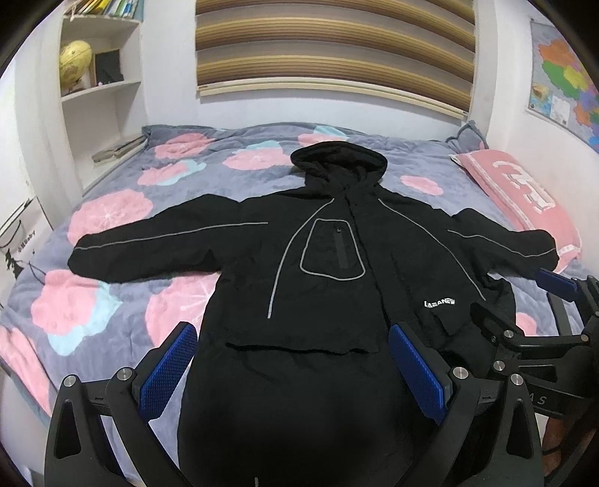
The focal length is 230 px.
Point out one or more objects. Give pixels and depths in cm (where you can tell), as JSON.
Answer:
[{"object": "large black hooded jacket", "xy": [318, 262], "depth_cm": 35.7}, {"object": "pink pillow", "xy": [524, 195]}, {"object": "map", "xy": [562, 82]}, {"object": "globe", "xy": [75, 62]}]

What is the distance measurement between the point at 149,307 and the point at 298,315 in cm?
22.8

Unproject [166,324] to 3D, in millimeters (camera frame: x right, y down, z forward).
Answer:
(-180, 96, 280)

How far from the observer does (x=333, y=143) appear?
1.997 feet

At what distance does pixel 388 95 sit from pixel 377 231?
2.670ft

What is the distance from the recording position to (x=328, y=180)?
54.9 centimetres

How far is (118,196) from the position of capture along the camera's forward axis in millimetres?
534

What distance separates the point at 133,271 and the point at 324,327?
32.5 centimetres

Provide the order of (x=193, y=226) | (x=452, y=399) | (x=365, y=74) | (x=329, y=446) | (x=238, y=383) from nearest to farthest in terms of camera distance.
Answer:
(x=452, y=399)
(x=329, y=446)
(x=238, y=383)
(x=193, y=226)
(x=365, y=74)

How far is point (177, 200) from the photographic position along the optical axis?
1.723 ft

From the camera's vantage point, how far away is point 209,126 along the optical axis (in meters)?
0.925

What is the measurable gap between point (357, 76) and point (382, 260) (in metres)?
0.885

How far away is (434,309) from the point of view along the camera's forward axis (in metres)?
0.292

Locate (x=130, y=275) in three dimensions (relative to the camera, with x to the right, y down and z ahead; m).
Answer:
(-0.284, 0.033, 0.328)

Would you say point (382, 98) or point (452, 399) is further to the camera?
point (382, 98)

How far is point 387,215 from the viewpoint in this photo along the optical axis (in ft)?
1.551

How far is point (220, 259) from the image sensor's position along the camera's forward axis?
341 millimetres

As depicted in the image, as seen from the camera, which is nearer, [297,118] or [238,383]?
[238,383]
